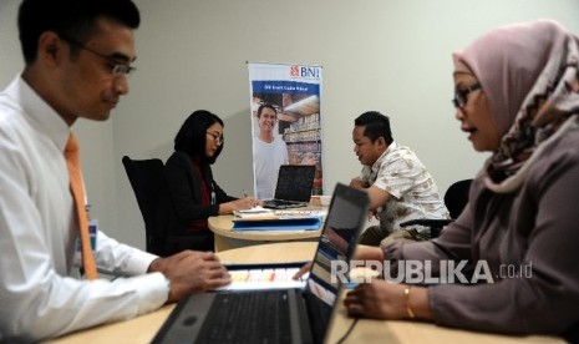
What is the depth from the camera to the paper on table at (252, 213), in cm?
255.8
